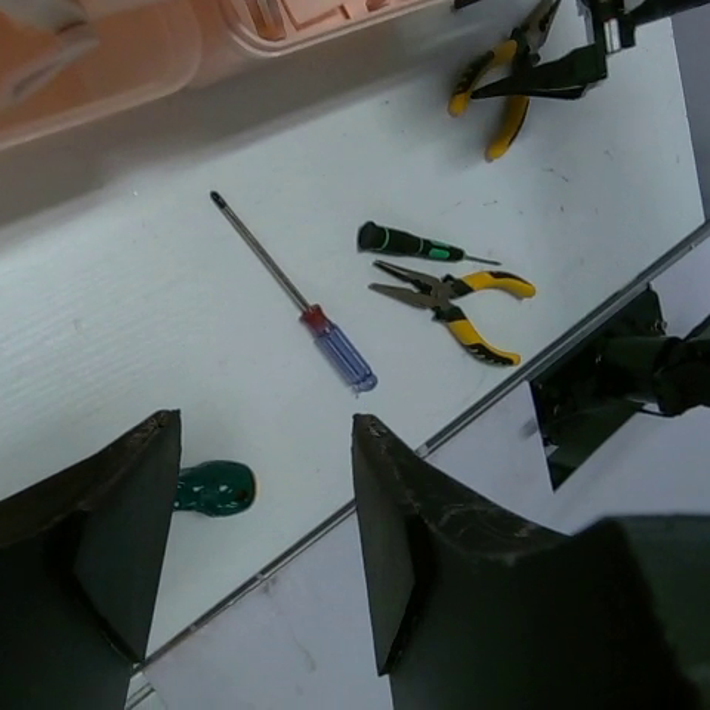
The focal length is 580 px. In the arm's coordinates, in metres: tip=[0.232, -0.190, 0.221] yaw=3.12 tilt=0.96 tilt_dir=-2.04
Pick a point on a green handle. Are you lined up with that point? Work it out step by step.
Green handle: pixel (215, 485)
Spot straight below the gripper: (87, 374)
Error right in the image ≈ 0.066 m
Error up in the image ≈ -0.068 m
Image right, in the arm's axes = (cos(yaw), sin(yaw)) = (cos(3.12), sin(3.12)) = (-1.000, 0.022)
Image up, in the arm's axes = (-sin(yaw), cos(yaw)) = (-0.022, -1.000)
Move = error right * image right + error up * image up = 0.066 * (-1.000, 0.022) + (-0.068) * (-0.022, -1.000) = (-0.065, 0.069) m
Target = tip + move = (0.232, -0.190) + (-0.065, 0.069) = (0.167, -0.121) m
Length of the move = sqrt((-0.065)^2 + 0.069^2) = 0.095 m
Lined up (within 0.02 m)? 0.095 >= 0.02, so no
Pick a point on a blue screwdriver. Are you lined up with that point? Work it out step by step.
Blue screwdriver: pixel (340, 352)
Spot straight below the gripper: (87, 374)
Error right in the image ≈ 0.165 m
Error up in the image ≈ 0.009 m
Image right, in the arm's axes = (cos(yaw), sin(yaw)) = (cos(3.12), sin(3.12)) = (-1.000, 0.022)
Image up, in the arm's axes = (-sin(yaw), cos(yaw)) = (-0.022, -1.000)
Move = error right * image right + error up * image up = 0.165 * (-1.000, 0.022) + 0.009 * (-0.022, -1.000) = (-0.165, -0.005) m
Target = tip + move = (0.232, -0.190) + (-0.165, -0.005) = (0.067, -0.195) m
Length of the move = sqrt((-0.165)^2 + (-0.005)^2) = 0.165 m
Lined up (within 0.02 m)? 0.165 >= 0.02, so no
